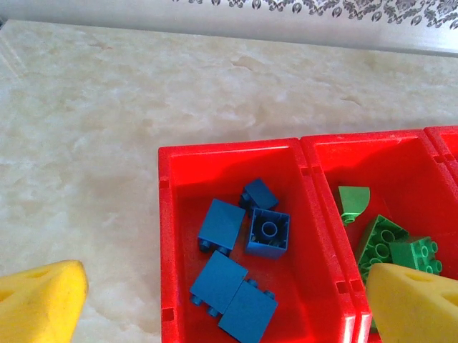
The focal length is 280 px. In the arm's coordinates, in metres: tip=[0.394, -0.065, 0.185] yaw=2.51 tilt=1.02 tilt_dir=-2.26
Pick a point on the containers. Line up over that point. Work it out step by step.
Containers: at (229, 146)
Spot straight below the gripper: (206, 319)
Error right in the picture: about 0.010 m
Error up in the picture: about 0.123 m
Picture right, in the arm's axes = (cos(yaw), sin(yaw)) = (cos(2.51), sin(2.51)) = (-0.807, 0.590)
Picture up, in the arm's axes = (-sin(yaw), cos(yaw)) = (-0.590, -0.807)
Move = error right * picture right + error up * picture up = 0.010 * (-0.807, 0.590) + 0.123 * (-0.590, -0.807) = (-0.081, -0.093) m
New position = tip + move = (0.394, -0.065) + (-0.081, -0.093) = (0.313, -0.158) m
Length of the move = sqrt((-0.081)^2 + (-0.093)^2) = 0.123 m
Lined up before the move (within 0.02 m)? 0.123 >= 0.02, so no
